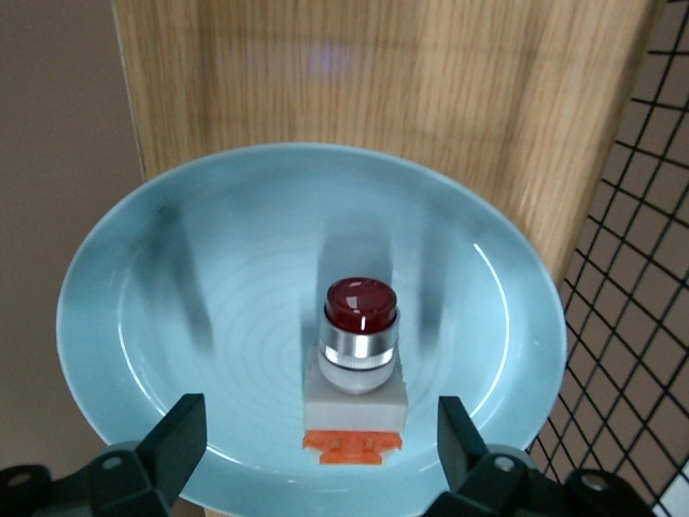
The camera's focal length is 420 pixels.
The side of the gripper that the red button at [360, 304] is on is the right.
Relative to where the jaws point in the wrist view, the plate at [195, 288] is 5.3 cm up.
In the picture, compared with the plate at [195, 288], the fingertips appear lower.
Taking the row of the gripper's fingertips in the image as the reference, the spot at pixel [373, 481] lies below it.
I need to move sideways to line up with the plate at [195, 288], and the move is 4.8 cm left.
